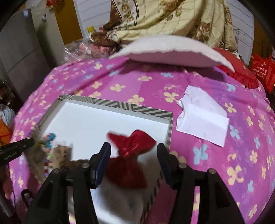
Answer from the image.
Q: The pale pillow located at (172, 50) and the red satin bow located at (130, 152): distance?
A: Roughly 0.286 m.
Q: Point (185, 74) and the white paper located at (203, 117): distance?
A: Roughly 0.188 m.
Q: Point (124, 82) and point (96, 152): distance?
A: Roughly 0.226 m.
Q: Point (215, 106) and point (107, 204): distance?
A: Roughly 0.299 m.
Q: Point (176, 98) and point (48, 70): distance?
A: Roughly 1.510 m.
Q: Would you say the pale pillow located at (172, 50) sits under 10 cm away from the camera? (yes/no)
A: No
